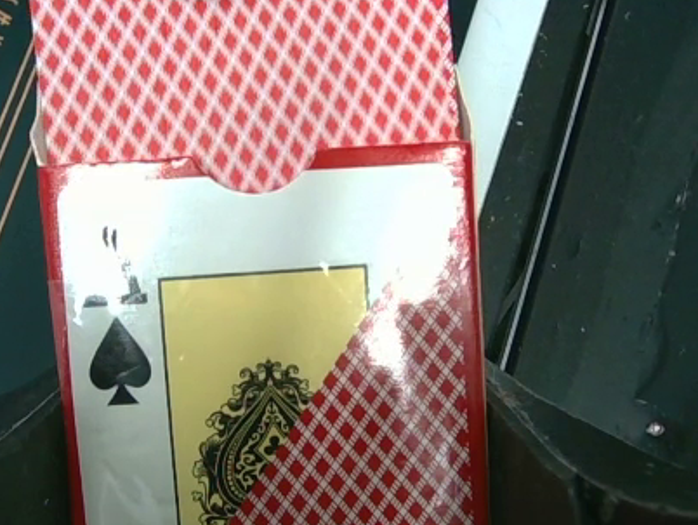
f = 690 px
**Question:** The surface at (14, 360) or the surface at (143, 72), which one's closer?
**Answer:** the surface at (143, 72)

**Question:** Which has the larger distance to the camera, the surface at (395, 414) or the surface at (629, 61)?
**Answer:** the surface at (629, 61)

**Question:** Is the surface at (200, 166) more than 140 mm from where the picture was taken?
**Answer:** no

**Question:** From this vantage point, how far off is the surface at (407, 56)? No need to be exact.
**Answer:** 107 mm

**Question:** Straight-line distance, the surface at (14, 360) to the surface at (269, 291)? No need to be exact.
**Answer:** 271 mm

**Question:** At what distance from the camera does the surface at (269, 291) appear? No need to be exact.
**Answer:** 100 mm

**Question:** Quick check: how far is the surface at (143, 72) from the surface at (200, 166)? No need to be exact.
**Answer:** 17 mm

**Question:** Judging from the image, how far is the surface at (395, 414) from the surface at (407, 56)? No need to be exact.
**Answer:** 55 mm

